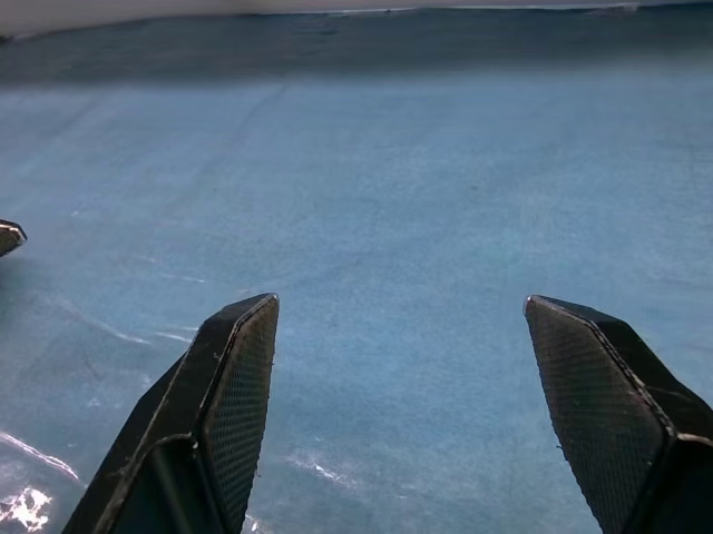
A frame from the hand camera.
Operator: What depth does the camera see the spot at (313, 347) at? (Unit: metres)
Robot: roughly 0.172 m
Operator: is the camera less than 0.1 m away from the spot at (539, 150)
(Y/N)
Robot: N
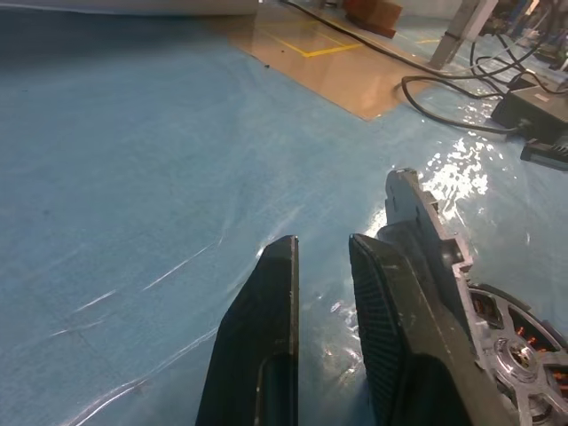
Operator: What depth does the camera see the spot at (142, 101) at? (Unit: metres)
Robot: roughly 0.280 m
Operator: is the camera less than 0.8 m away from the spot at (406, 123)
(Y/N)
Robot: Y
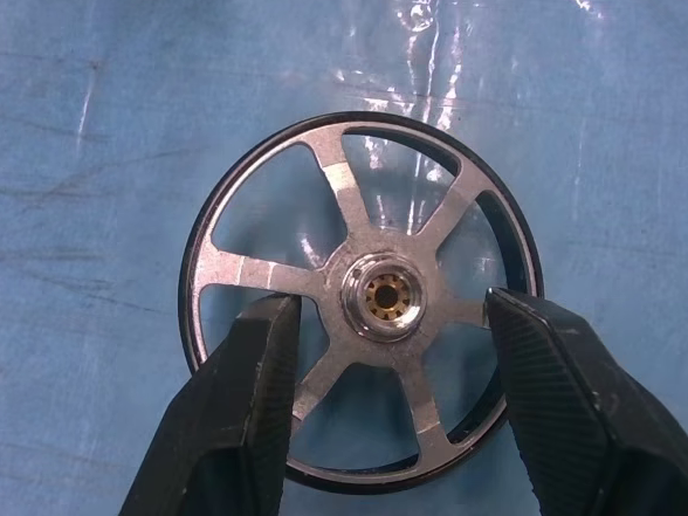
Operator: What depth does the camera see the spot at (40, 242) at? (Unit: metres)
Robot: roughly 0.141 m
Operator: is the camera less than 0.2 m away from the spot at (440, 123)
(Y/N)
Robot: Y
